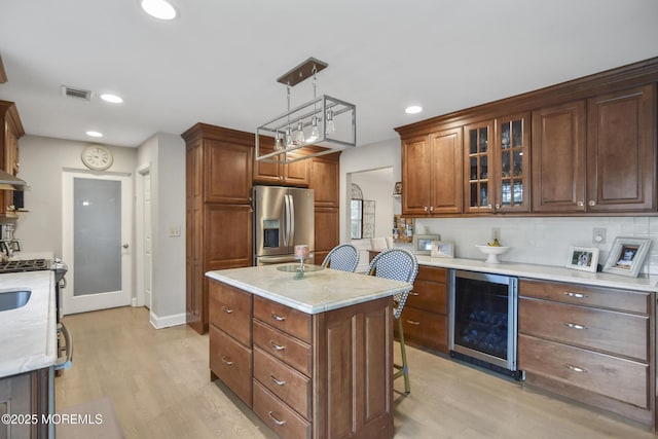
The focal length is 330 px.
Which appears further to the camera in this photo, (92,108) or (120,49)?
(92,108)

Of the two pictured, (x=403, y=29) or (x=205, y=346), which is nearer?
(x=403, y=29)

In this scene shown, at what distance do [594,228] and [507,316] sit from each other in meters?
1.04

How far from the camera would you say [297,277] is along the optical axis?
7.64 feet

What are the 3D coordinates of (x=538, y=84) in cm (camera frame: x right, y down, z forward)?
(167, -107, 260)

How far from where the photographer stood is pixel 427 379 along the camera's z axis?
2.69 metres

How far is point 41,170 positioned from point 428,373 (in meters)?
5.17

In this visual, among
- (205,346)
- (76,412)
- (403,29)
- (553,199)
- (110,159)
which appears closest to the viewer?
(403,29)

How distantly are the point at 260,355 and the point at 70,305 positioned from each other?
4.04 metres

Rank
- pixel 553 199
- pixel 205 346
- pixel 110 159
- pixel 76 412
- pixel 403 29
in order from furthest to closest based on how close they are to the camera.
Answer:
pixel 110 159 → pixel 205 346 → pixel 553 199 → pixel 76 412 → pixel 403 29

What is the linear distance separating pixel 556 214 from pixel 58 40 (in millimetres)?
3715

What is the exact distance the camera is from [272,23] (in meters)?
1.79

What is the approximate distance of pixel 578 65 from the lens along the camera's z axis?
228 cm

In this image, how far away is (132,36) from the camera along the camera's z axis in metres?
1.92

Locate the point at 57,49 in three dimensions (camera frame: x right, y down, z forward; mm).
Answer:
(-1723, -1075, 2070)

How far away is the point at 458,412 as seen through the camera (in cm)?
223

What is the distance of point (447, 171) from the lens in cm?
339

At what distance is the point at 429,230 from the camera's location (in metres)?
3.91

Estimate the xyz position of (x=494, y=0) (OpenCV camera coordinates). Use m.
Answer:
(0.81, -1.08, 1.61)

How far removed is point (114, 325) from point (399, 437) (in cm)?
376

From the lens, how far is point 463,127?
10.7 ft

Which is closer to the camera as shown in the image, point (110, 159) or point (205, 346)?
point (205, 346)

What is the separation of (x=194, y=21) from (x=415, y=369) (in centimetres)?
303
